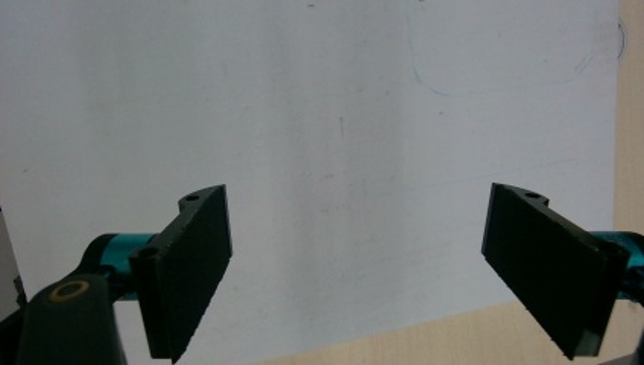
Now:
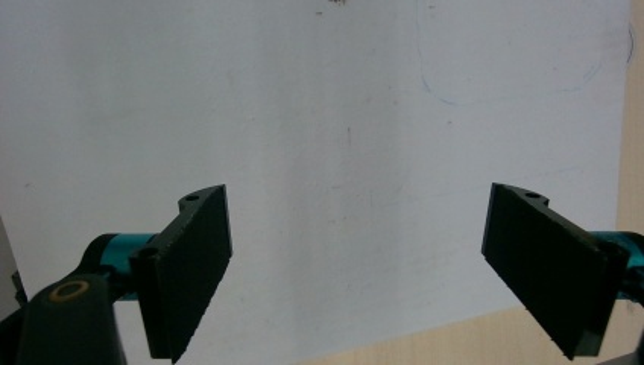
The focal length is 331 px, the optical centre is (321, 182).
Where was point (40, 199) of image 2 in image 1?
[38, 185]
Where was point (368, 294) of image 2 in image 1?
[362, 285]
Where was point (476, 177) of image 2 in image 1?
[469, 167]
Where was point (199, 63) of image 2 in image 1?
[195, 53]
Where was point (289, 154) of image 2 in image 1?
[282, 143]
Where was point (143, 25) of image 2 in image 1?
[141, 16]
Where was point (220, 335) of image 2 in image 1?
[214, 324]
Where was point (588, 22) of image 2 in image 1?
[577, 15]
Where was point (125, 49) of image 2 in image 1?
[123, 39]
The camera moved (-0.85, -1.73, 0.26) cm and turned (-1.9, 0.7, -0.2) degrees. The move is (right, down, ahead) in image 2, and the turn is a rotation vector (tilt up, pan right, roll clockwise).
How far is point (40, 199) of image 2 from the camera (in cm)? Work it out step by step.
Match in image 1: (38, 185)
Lens distortion: small
Corrected for the turn = (38, 185) rotated by (1.9, -0.7, 0.2) degrees = (31, 173)
Parallax in y = 173 − 199 = -26 px
Pixels from centre = 173 − 182 = -9 px
Depth = (focal length × move down − pixels from centre × move ahead) / parallax = (331 × (-1.73) − (-9) × 0.26) / (-26) = (-572.63 − (-2.34)) / (-26) = -570.29 / (-26) = 21.9 cm
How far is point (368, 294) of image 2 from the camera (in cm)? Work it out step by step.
Match in image 1: (362, 285)
Lens distortion: small
Corrected for the turn = (362, 285) rotated by (1.9, -0.7, 0.2) degrees = (357, 273)
Parallax in y = 273 − 294 = -21 px
Pixels from centre = 273 − 182 = 91 px
Depth = (focal length × move down − pixels from centre × move ahead) / parallax = (331 × (-1.73) − 91 × 0.26) / (-21) = (-572.63 − 23.66) / (-21) = -596.29 / (-21) = 28.4 cm
